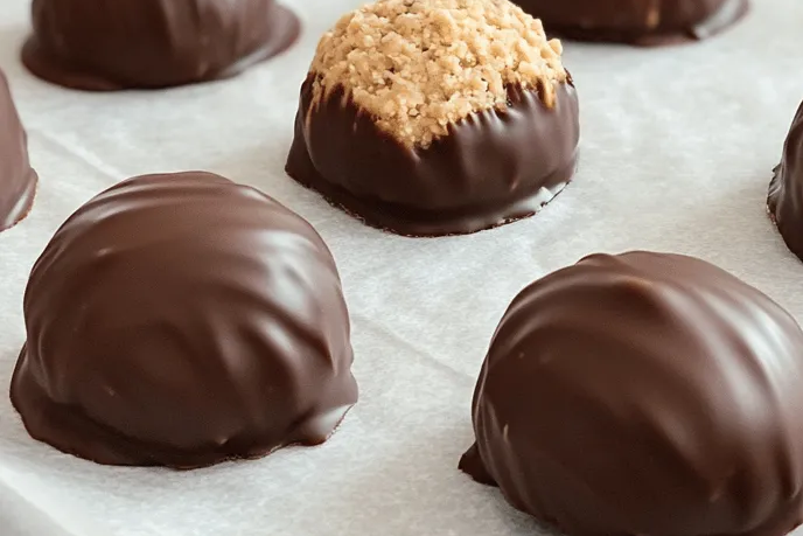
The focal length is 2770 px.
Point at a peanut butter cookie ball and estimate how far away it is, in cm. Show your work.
Location: (437, 113)
Endpoints: (297, 124), (575, 105)
Apparent size = √((575 − 297)² + (124 − 105)²) = 279 px
True size ≈ 3.8 cm
Distance from the camera = focal length × true size ÷ apparent size = 2770 × 3.8 ÷ 279 = 37.7 cm
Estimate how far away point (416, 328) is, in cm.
35.7
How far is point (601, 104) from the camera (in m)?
0.407
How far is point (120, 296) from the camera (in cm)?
32.6
